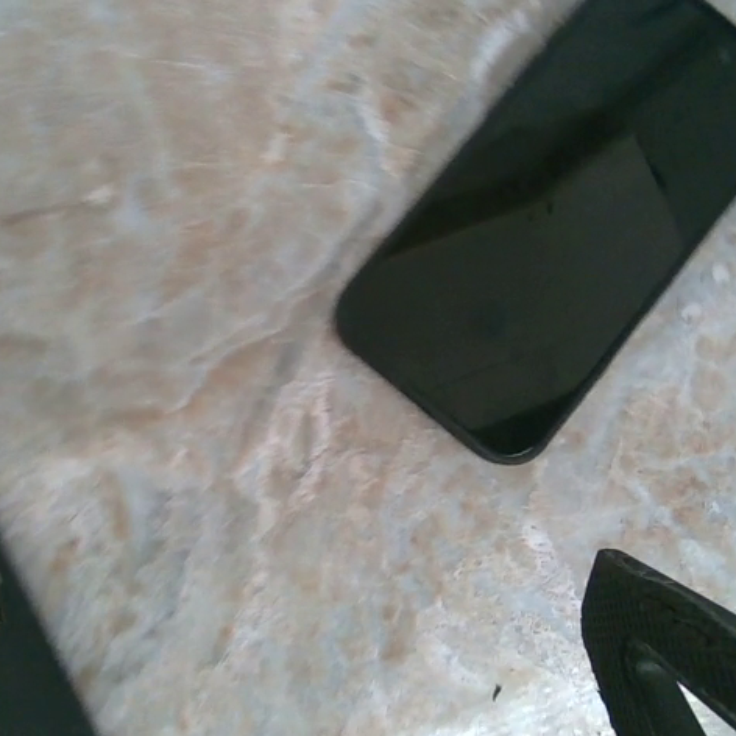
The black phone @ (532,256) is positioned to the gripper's right.
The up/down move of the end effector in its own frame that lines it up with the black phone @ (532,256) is 2.3 centimeters up.
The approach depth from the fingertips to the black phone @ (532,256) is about 10.4 centimeters.
